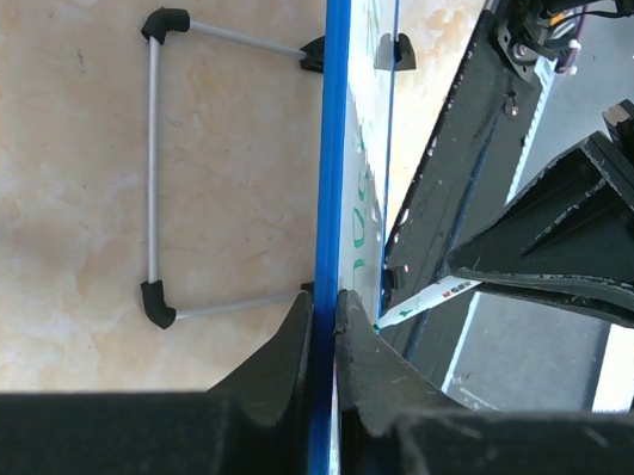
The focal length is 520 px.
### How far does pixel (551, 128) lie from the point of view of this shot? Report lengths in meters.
I'd estimate 0.531 meters.

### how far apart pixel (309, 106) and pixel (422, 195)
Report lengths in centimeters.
My estimate is 12.8 centimeters.

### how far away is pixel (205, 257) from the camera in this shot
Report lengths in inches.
Approximately 11.0 inches.

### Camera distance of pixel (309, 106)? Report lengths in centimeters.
Roughly 32.2 centimeters.

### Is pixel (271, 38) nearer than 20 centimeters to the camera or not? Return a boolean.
false

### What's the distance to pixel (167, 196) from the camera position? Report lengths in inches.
Its depth is about 10.4 inches.

